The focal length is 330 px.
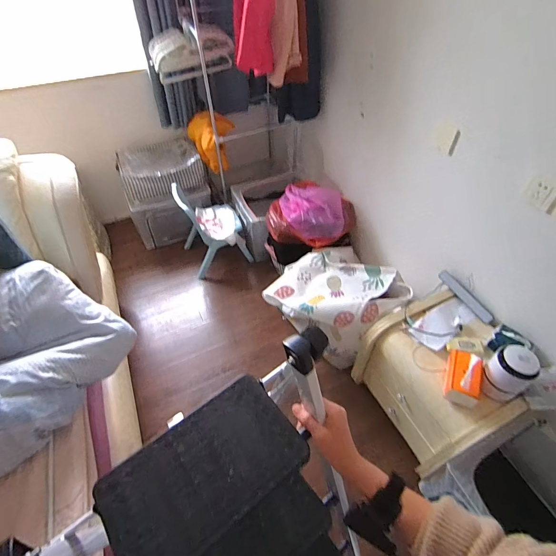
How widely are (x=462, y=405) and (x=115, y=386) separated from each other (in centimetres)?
127.5

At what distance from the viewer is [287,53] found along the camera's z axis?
150.4 cm

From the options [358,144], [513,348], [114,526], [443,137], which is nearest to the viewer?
[114,526]

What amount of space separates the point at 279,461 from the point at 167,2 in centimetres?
221.2

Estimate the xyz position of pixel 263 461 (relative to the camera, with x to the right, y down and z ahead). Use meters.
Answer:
(-0.021, 0.266, 0.479)

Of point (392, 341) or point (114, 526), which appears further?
point (392, 341)

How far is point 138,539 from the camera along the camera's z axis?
1.418ft

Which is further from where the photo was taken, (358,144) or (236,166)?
(236,166)

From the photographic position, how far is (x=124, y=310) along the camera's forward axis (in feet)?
6.670

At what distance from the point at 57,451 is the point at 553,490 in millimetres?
1648

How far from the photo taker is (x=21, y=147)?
2081mm

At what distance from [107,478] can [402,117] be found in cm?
155.5

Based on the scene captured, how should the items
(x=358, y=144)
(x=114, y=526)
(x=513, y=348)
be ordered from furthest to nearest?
(x=358, y=144) > (x=513, y=348) > (x=114, y=526)

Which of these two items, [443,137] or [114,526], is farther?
[443,137]

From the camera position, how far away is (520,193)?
106.2 cm

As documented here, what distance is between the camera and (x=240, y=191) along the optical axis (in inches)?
87.45

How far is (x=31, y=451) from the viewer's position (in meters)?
0.875

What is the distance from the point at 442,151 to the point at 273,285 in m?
0.888

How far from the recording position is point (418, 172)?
1.422 meters

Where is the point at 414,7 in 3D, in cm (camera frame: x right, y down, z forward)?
(49.9, -99.1, 121.2)

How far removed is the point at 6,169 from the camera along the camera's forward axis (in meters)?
1.280

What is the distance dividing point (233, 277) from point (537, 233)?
5.925 ft

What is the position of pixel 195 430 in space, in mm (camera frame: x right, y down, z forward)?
(-128, 238, 517)
